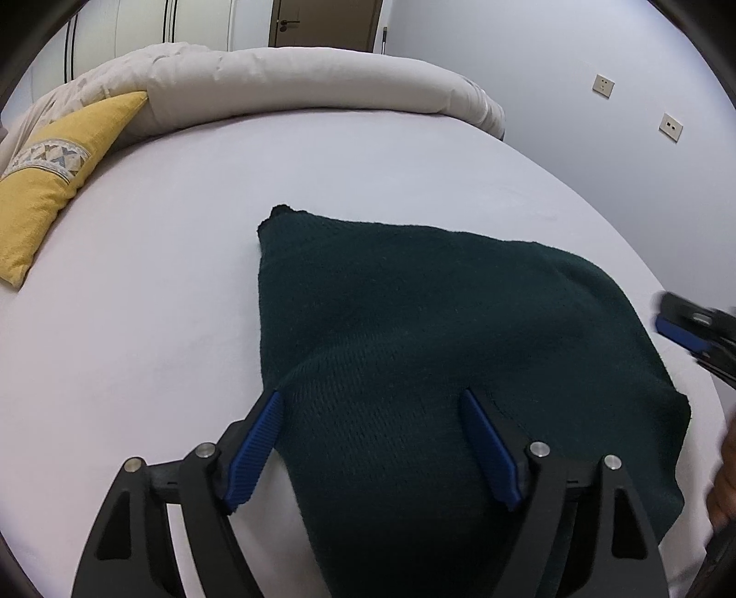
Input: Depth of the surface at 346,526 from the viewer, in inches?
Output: 3.3 inches
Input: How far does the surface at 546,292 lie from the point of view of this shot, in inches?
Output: 6.1 inches
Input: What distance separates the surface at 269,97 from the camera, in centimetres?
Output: 37.7 centimetres
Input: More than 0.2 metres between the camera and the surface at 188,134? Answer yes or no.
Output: Yes
